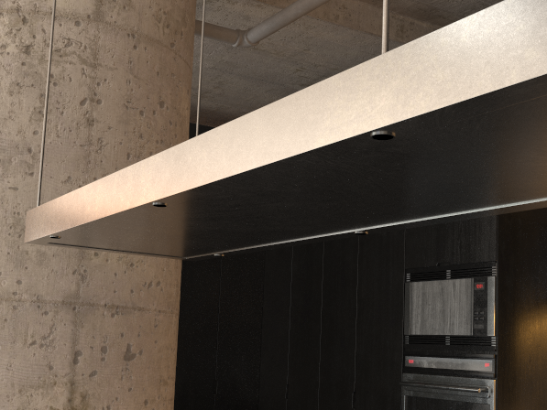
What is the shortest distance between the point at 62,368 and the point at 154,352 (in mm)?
366

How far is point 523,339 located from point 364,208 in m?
2.95

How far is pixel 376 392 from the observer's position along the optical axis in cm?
475

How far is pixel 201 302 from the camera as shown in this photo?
566 centimetres

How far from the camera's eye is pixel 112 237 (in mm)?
2072

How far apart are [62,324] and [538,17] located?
6.70 ft

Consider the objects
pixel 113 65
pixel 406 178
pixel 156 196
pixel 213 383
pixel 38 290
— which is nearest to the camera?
pixel 406 178

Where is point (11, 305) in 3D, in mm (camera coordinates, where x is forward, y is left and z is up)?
(2496, 821, -314)

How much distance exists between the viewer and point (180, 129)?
3.03 metres

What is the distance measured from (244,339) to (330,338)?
85cm

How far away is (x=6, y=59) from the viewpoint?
104 inches

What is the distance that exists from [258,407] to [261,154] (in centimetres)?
484

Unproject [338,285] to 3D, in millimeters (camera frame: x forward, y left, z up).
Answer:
(5192, -414, -518)

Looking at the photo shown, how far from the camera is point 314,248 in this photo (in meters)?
5.47

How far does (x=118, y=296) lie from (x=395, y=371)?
240 centimetres

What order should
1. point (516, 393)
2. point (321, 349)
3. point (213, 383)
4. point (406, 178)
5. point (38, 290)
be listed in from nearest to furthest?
point (406, 178)
point (38, 290)
point (516, 393)
point (321, 349)
point (213, 383)

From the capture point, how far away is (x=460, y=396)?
419 centimetres

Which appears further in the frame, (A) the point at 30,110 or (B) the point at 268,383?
(B) the point at 268,383

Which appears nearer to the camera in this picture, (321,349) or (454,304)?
(454,304)

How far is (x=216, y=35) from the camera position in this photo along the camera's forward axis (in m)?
3.99

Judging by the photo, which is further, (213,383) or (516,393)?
(213,383)

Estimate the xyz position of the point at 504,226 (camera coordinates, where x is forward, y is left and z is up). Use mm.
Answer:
(4190, -1169, -112)

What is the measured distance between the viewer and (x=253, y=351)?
19.1ft
